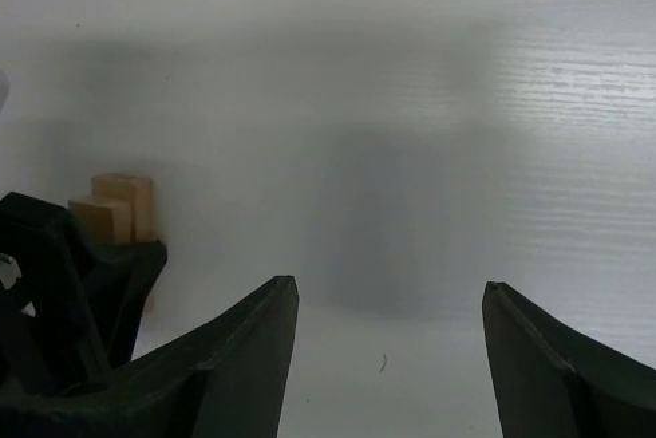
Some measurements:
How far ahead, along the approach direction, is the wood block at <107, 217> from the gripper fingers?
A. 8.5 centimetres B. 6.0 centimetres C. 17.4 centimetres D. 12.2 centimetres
A
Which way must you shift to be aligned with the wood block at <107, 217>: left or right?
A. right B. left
B
